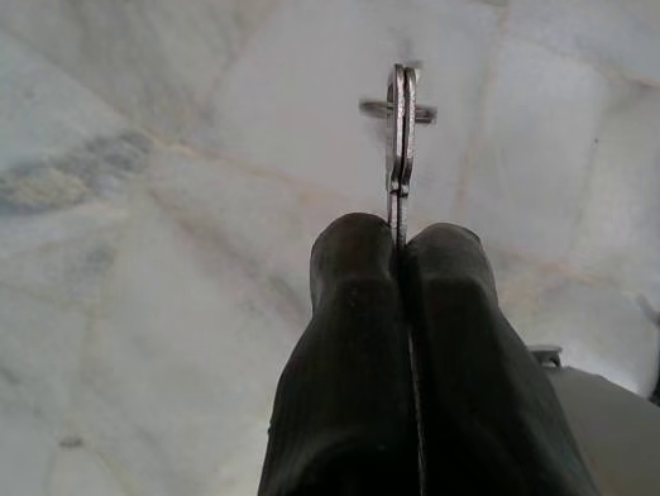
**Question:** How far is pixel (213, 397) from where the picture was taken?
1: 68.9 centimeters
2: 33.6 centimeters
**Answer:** 1

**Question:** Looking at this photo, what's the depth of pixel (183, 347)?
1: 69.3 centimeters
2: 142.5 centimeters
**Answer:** 1

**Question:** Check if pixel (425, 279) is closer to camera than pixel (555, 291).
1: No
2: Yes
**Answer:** 2

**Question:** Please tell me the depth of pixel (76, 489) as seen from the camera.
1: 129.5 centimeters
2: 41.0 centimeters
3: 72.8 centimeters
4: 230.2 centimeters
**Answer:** 3

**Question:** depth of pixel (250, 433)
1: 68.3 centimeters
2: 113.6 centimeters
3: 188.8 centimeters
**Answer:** 1

